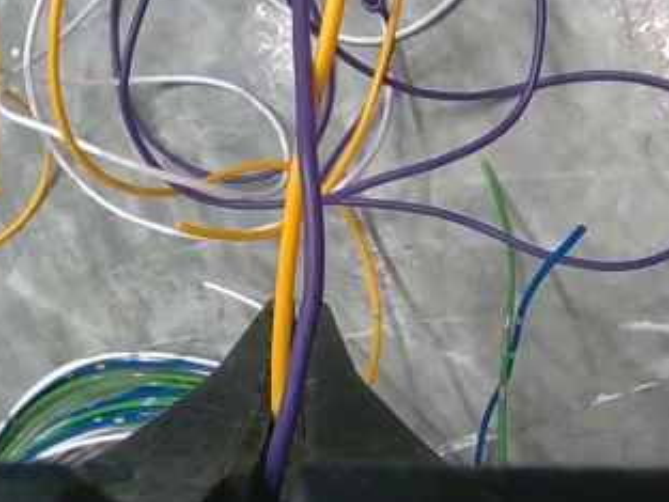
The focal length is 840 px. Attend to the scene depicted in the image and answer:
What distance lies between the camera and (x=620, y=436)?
18.9cm

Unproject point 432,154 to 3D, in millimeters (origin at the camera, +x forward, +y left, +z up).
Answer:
(204, -24, 23)

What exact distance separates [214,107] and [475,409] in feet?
0.339

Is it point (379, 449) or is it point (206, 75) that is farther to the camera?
point (206, 75)

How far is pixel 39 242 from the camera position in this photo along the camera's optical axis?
0.247 meters

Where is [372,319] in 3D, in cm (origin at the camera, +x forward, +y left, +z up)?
(21.0, -0.9, -1.7)

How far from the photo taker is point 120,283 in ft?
0.777

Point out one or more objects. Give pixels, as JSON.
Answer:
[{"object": "cables", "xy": [313, 95]}]

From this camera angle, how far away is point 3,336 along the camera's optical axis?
252 millimetres

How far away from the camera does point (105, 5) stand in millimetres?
238

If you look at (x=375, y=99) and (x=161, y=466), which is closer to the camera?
(x=161, y=466)

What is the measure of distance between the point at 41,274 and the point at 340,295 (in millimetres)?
94

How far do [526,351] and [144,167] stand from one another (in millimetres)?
113

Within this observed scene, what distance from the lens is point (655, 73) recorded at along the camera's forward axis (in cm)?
18.5

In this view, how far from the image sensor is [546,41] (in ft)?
0.636

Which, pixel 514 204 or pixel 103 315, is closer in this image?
pixel 514 204

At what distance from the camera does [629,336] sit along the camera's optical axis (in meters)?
0.188

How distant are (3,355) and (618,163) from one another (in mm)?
183
